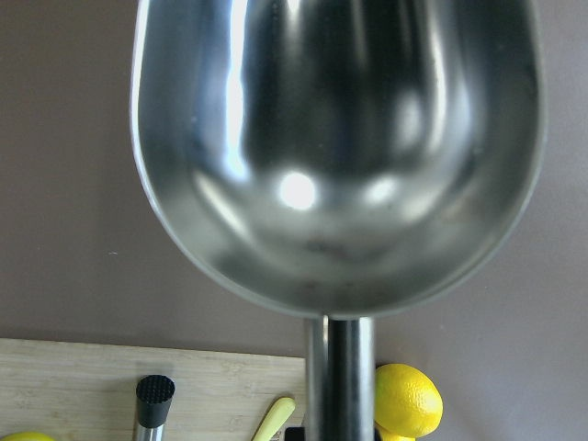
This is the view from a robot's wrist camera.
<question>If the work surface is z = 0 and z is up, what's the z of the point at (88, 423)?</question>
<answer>~1.6 cm</answer>
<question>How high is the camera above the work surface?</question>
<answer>~32.1 cm</answer>
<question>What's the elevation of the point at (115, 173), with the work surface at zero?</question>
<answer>~0.0 cm</answer>
